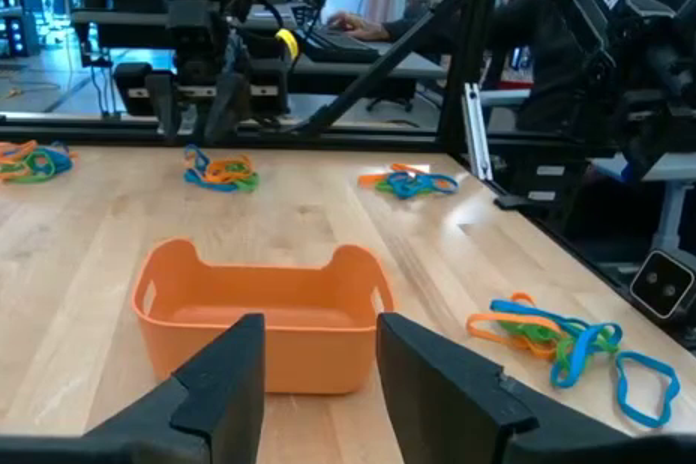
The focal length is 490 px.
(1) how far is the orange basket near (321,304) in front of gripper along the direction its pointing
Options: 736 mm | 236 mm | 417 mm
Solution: 236 mm
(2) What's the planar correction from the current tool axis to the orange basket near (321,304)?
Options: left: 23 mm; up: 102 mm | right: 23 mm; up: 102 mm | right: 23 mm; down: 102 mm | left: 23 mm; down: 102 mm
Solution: right: 23 mm; down: 102 mm
